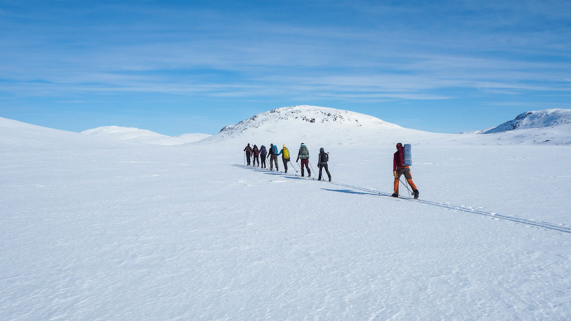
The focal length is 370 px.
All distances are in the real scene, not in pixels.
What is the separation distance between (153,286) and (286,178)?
1235 cm

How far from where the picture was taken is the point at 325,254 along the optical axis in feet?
17.1

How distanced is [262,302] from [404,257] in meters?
2.31

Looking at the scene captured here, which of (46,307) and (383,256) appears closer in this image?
(46,307)

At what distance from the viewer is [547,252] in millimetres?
5270

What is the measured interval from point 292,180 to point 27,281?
11797 millimetres

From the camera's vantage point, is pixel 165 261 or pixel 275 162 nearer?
pixel 165 261

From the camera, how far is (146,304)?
3758 mm

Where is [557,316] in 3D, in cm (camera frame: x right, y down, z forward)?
(257, 148, 349)

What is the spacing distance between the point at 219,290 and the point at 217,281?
0.26 m

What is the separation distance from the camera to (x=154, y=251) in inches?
214

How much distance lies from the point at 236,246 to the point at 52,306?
2.51 metres

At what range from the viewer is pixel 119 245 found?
18.9 ft

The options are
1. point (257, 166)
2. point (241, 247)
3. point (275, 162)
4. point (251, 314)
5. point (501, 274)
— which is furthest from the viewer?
point (257, 166)

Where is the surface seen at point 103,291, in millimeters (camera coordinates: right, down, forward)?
(-2010, 1445, 4062)

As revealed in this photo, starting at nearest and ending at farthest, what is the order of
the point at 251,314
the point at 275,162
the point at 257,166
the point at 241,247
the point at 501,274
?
the point at 251,314 → the point at 501,274 → the point at 241,247 → the point at 275,162 → the point at 257,166

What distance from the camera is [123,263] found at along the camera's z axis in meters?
4.95

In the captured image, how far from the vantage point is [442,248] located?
5500 mm

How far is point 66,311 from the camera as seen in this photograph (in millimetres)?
3639

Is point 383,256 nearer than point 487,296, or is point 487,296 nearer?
point 487,296

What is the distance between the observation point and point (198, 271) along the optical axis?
461 centimetres

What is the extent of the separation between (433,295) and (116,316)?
3.21 meters

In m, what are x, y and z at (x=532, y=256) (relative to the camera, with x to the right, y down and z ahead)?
(3.44, 1.33, 5.13)
